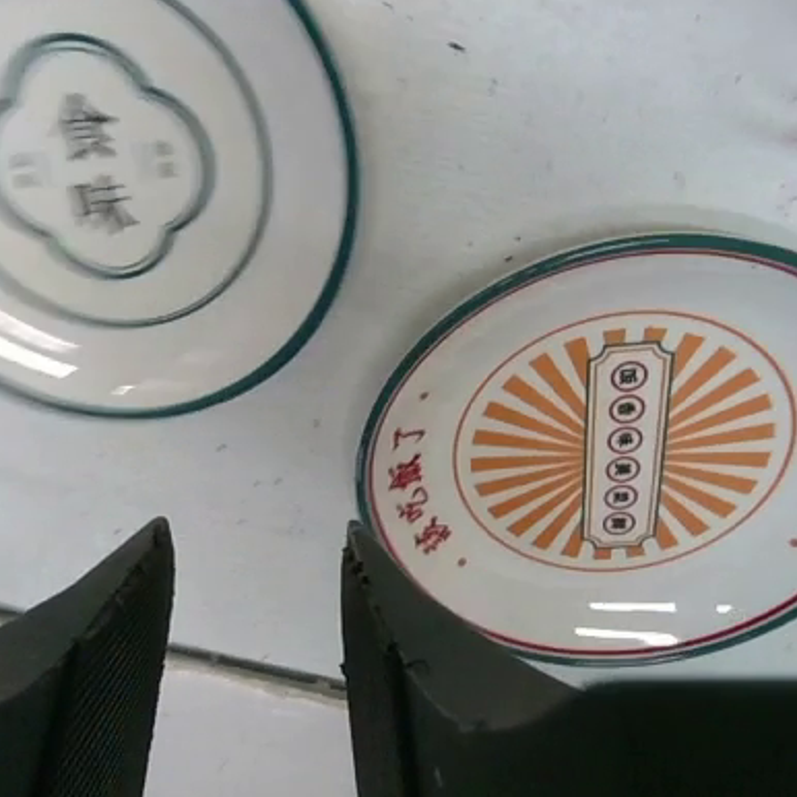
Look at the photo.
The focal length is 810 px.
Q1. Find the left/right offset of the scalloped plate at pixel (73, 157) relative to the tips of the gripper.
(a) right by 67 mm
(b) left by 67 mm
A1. b

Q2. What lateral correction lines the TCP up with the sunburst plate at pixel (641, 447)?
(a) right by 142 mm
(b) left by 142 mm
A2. a

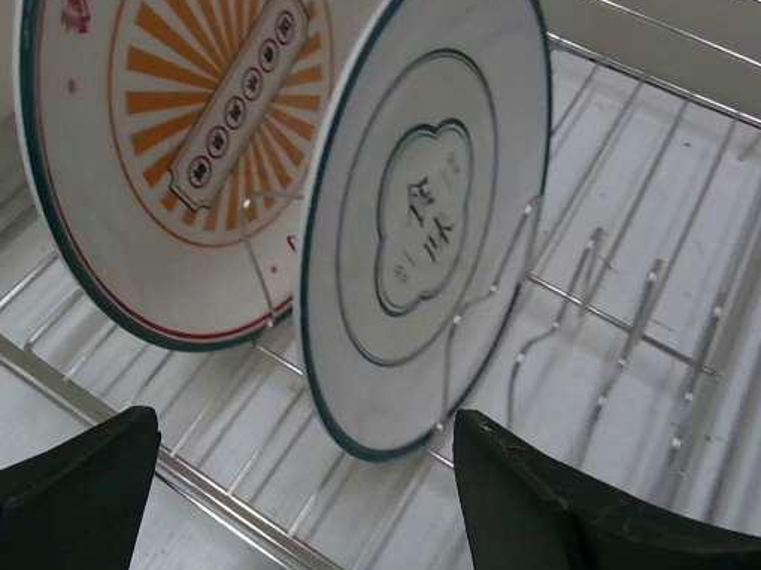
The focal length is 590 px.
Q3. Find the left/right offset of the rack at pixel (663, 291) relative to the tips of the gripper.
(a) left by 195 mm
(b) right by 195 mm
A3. b

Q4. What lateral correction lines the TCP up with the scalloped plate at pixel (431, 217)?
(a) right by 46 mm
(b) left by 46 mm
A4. a

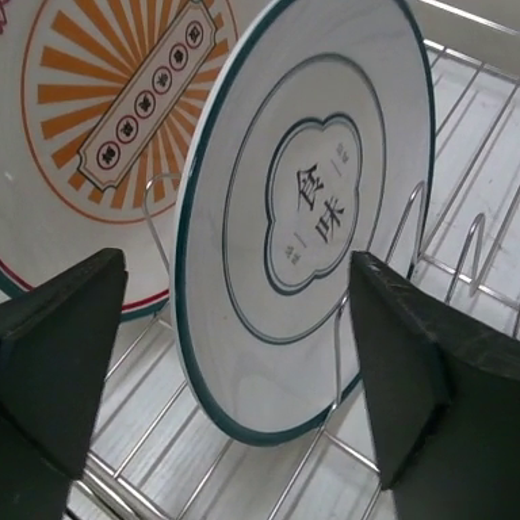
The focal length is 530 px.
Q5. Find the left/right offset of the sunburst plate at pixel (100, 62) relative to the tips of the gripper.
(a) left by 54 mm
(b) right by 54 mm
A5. a

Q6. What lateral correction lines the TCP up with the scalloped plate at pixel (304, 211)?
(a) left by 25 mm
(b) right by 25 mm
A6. b

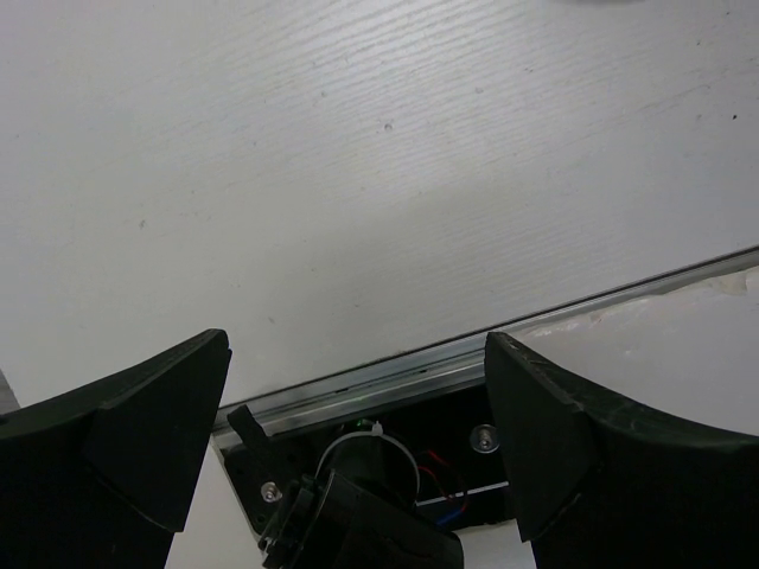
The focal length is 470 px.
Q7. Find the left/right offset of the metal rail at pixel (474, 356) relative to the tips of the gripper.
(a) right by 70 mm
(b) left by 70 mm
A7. a

